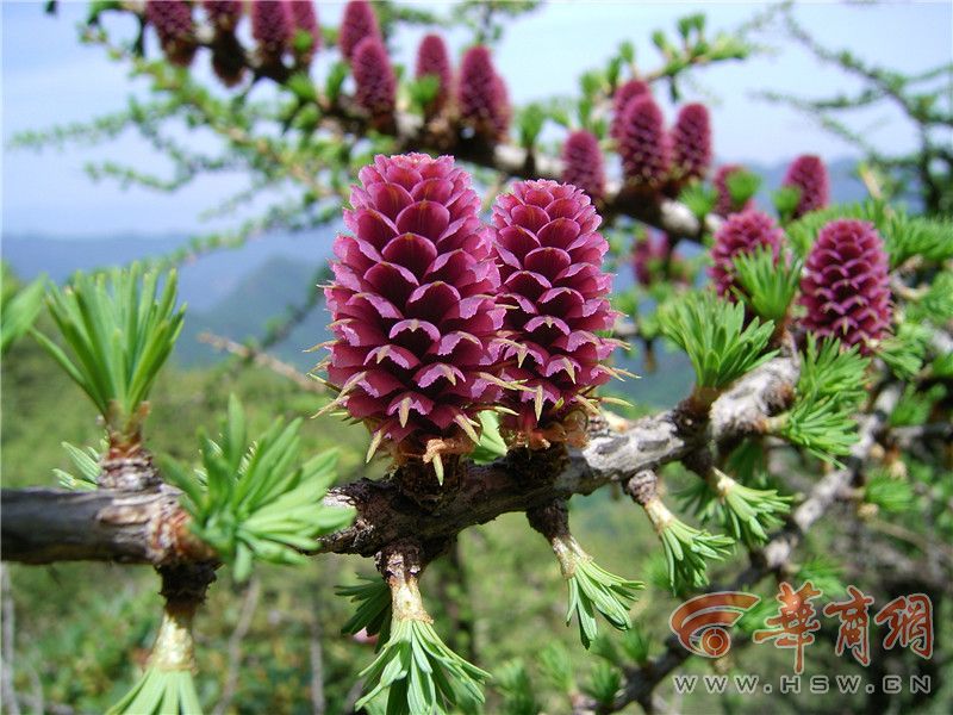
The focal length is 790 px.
the pink larch cone at (x=415, y=306) observed depth: 4 in
the new spring growth at (x=585, y=577) z distance from camera: 4 in
direct distance the new spring growth at (x=585, y=577)–the spot at pixel (x=129, y=395): 2 in
depth reading for the spot at pixel (x=519, y=299): 4 in
Euclidean distance the pink larch cone at (x=415, y=306) to the spot at pixel (x=593, y=248): 1 in
distance camera to the spot at pixel (x=593, y=248): 4 in
